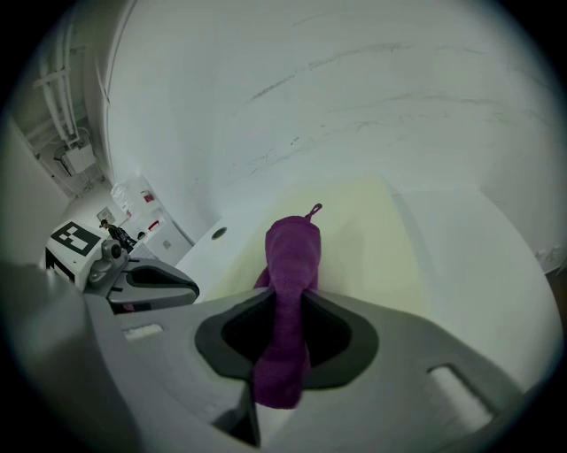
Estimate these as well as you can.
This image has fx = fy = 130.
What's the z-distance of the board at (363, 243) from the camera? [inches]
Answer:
The distance between the lens and the board at (363, 243) is 7 in.
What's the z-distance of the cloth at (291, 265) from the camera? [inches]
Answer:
The distance between the lens and the cloth at (291, 265) is 4 in.
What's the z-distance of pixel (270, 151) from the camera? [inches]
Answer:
The distance between the lens and pixel (270, 151) is 13 in.
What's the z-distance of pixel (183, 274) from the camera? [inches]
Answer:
The distance between the lens and pixel (183, 274) is 6 in.
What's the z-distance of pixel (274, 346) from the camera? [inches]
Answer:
The distance between the lens and pixel (274, 346) is 3 in.
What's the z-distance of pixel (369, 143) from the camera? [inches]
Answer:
The distance between the lens and pixel (369, 143) is 9 in.
